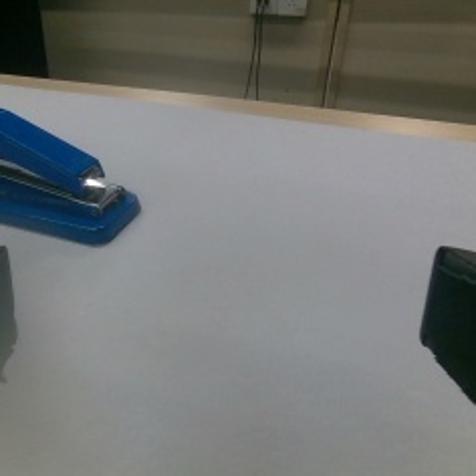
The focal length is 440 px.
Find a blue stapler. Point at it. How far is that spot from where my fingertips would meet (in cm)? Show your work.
Where the fingertips would meet: pixel (211, 259), depth ≈ 11.2 cm
Blue stapler: pixel (27, 182), depth ≈ 26.9 cm
Ahead = object depth - fingertip depth = 26.9 - 11.2 = 15.7 cm
Right of the fingertips ≈ -10.1 cm
Down from the fingertips ≈ -3.8 cm
Straight-line distance = sqrt(ahead^2 + right^2 + down^2) = sqrt(15.7^2 + (-10.1)^2 + (-3.8)^2) = 19.1 cm
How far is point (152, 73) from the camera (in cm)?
155.1
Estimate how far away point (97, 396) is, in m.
0.170
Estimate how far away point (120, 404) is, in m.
0.167
